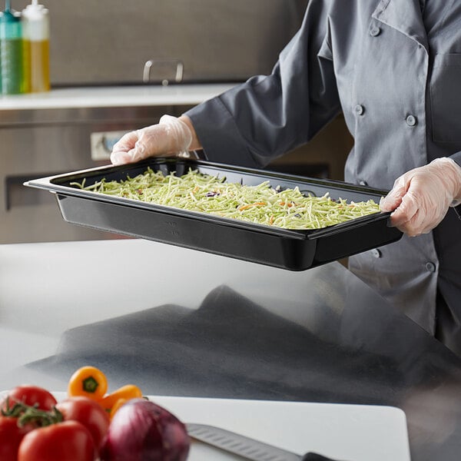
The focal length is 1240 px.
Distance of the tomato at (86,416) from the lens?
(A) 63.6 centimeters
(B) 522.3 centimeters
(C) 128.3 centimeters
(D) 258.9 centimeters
C
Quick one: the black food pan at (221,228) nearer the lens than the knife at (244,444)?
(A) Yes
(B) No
B
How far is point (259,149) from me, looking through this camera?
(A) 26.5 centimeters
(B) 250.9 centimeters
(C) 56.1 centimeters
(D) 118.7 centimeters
B
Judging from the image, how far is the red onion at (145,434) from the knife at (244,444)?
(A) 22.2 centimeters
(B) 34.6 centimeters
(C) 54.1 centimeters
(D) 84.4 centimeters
A
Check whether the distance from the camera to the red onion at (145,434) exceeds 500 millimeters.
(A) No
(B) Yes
B
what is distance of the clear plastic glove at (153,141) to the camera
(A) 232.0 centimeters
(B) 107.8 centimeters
A
